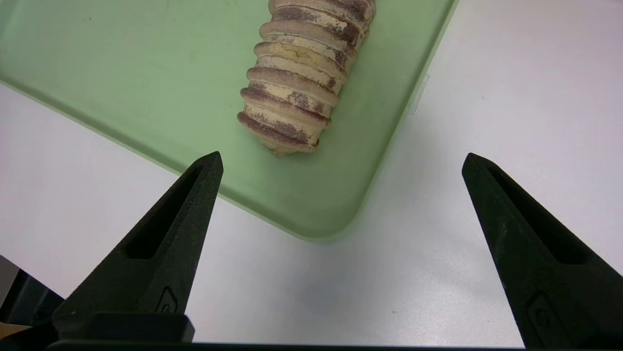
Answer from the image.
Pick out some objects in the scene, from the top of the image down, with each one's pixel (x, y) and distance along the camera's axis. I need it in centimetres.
brown ridged cylindrical object: [308, 49], 19.5 cm
green tray: [162, 80], 26.0 cm

